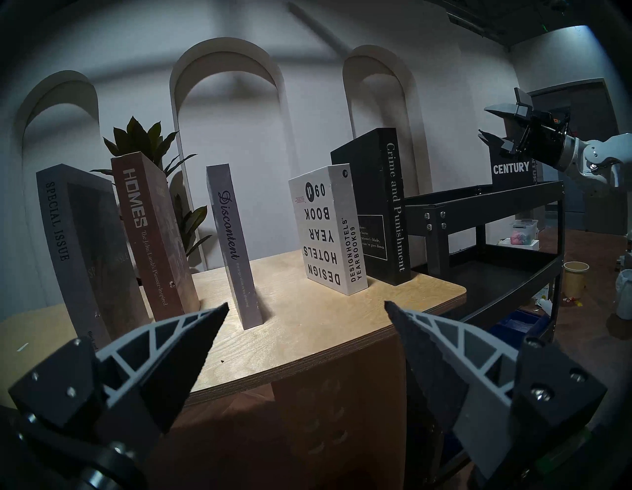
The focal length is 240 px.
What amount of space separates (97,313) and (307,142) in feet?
5.70

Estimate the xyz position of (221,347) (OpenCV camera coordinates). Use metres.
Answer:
(-0.118, 0.141, 0.313)

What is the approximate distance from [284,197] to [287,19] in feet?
4.60

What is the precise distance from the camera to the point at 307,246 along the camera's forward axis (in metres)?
0.50

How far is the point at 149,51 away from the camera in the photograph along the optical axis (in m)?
1.31

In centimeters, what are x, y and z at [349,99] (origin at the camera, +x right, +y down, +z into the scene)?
(36.4, -127.6, 203.6)

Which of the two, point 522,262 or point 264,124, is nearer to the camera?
point 522,262

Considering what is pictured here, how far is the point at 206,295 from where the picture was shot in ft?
1.78

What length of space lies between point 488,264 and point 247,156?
65.91 inches

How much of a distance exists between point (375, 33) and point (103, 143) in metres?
2.38

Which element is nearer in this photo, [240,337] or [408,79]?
[240,337]

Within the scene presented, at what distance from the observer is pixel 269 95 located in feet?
5.92

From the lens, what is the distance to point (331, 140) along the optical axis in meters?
1.81

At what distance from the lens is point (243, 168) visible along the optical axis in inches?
70.71

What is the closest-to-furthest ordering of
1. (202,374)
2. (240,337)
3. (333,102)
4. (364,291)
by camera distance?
(202,374), (240,337), (364,291), (333,102)

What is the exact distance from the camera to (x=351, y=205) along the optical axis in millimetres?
401

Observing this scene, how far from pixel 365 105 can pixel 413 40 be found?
2.901 ft

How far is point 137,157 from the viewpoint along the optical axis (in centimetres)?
27.6

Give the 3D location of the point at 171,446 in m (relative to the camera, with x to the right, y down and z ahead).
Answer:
(-0.619, 0.916, 0.888)

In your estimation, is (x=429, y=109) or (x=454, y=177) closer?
(x=429, y=109)

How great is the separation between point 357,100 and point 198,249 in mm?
1847

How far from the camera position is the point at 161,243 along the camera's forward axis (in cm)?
30.0

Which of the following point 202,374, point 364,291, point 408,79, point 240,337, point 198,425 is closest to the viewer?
point 202,374
